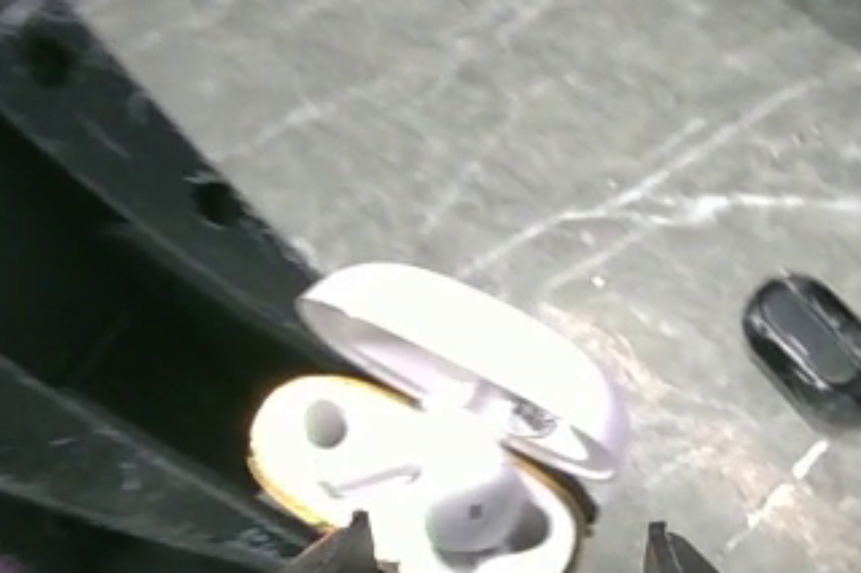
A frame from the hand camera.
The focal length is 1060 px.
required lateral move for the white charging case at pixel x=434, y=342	left
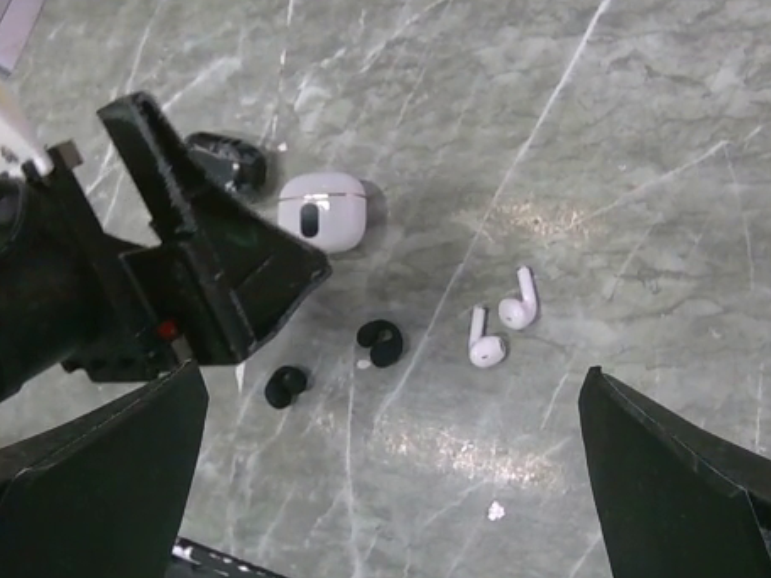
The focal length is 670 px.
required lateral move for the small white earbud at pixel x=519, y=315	right
